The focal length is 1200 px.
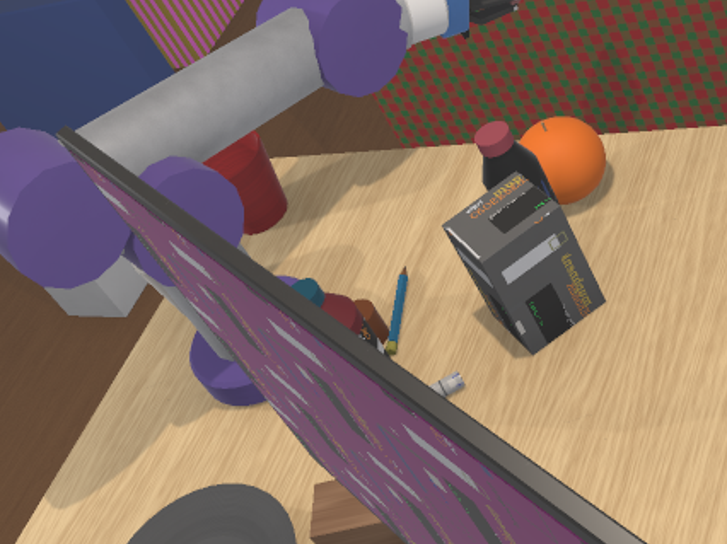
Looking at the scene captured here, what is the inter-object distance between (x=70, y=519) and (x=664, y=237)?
59.3 centimetres

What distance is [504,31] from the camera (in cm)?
145.5

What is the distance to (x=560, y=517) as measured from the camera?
34.3 centimetres

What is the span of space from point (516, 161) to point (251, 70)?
24.9 cm

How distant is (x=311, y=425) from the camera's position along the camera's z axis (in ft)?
2.240

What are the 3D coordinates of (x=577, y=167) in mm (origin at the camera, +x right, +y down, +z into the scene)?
(187, -91, 1051)

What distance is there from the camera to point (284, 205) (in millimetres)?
1287

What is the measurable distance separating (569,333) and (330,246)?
309mm

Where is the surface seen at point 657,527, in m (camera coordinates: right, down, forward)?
(0.202, 0.176, 0.840)

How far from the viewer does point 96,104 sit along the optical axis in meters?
2.385

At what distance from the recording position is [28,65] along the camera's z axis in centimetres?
237.0

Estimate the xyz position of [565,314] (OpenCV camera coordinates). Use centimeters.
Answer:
(16.5, 3.5, 98.8)

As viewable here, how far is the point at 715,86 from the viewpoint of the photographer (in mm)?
1400

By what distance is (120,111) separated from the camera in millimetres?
992

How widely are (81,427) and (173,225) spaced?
82.02 inches

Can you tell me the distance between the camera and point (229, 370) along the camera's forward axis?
1096 mm
